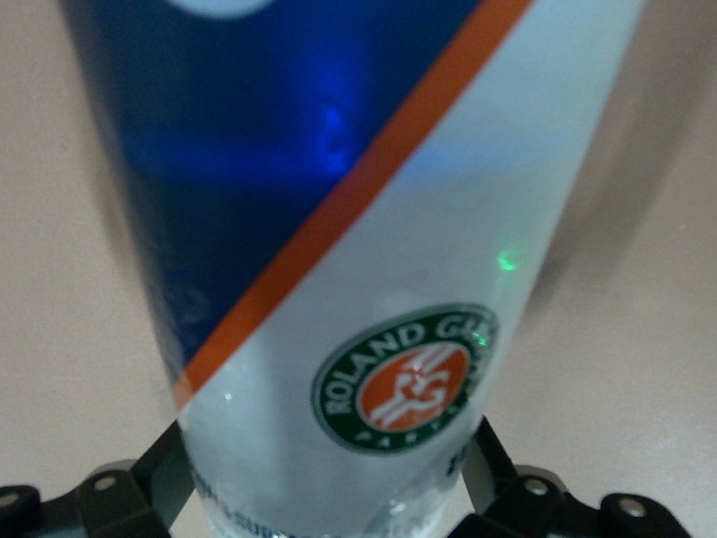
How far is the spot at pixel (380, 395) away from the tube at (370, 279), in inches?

A straight line from the spot at pixel (380, 395) to the tube at (370, 279) would be 0.7 inches long.

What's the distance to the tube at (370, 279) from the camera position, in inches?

Looking through the camera, the tube at (370, 279) is about 2.1 inches away.

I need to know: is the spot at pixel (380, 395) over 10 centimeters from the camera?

No.

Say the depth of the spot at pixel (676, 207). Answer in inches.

The spot at pixel (676, 207) is at a depth of 4.8 inches.

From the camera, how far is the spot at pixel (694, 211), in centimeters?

The spot at pixel (694, 211) sits 12.2 centimeters from the camera.

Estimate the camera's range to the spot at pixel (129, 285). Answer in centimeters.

Along the camera's viewing axis, the spot at pixel (129, 285) is 13.7 centimeters out.

